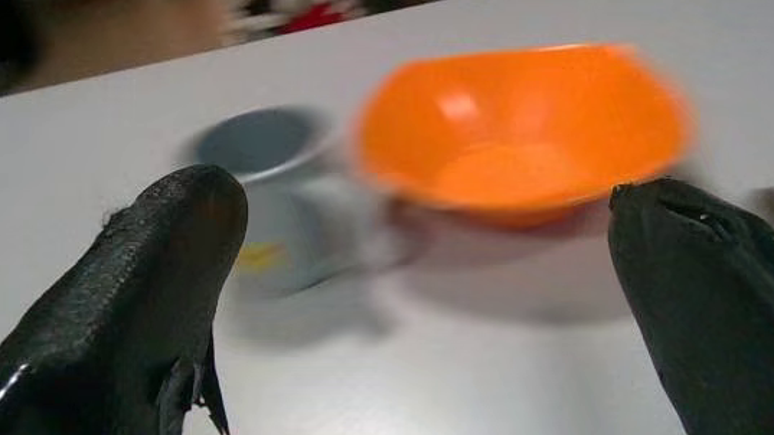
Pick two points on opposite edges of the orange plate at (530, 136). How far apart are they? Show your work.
True size ≈ 18.4 cm
Opposite edges: (361, 151), (690, 123)
Apparent size = √((690 - 361)² + (151 - 123)²) = 330 px
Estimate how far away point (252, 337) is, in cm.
31.6
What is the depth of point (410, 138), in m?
0.404
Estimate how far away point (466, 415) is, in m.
0.260
